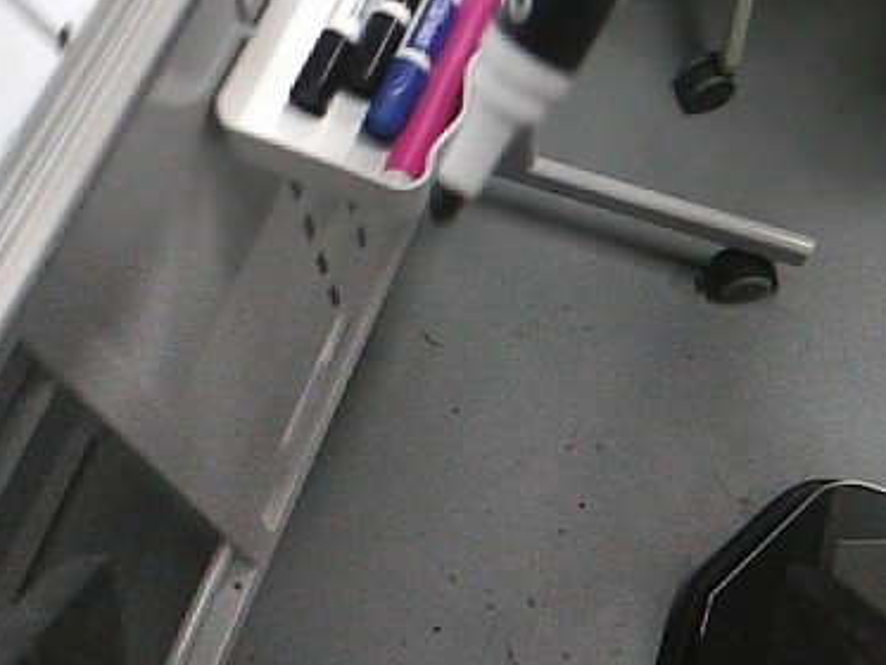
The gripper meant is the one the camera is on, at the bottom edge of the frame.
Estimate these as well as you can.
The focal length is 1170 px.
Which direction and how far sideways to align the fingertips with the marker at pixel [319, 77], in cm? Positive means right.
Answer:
-4.3
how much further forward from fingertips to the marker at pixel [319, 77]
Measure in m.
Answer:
0.355
